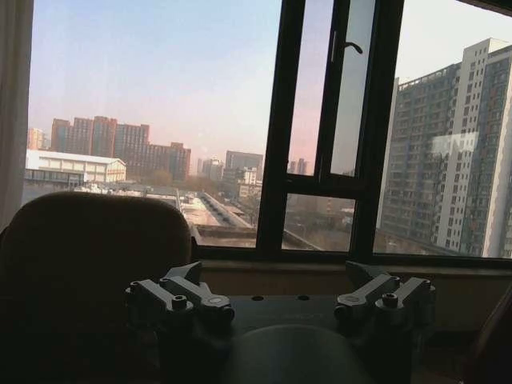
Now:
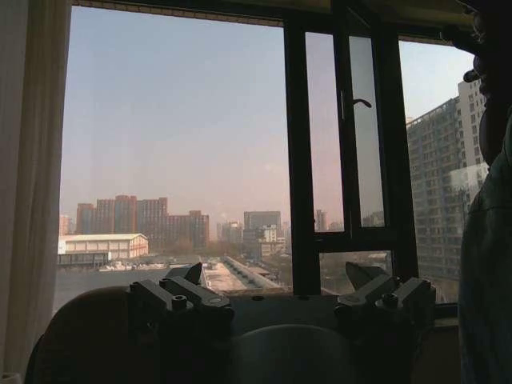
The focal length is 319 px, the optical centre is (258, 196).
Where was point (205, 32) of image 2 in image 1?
out of view
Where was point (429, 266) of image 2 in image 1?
[394, 225]
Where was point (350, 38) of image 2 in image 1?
out of view
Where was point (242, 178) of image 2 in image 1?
[226, 116]
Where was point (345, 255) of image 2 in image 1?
[318, 206]
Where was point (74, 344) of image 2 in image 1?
[41, 247]
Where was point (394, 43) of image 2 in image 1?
out of view
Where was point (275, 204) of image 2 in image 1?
[259, 148]
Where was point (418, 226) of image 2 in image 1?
[391, 187]
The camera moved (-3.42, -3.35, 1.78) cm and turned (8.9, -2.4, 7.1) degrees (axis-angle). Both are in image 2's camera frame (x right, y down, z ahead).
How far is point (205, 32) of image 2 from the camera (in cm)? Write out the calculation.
Same point in image 1: out of view, so can't triangulate
Depth ≈ 146.5 cm
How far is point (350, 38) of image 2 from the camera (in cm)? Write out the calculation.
Same point in image 1: out of view, so can't triangulate
Depth ≈ 160.6 cm
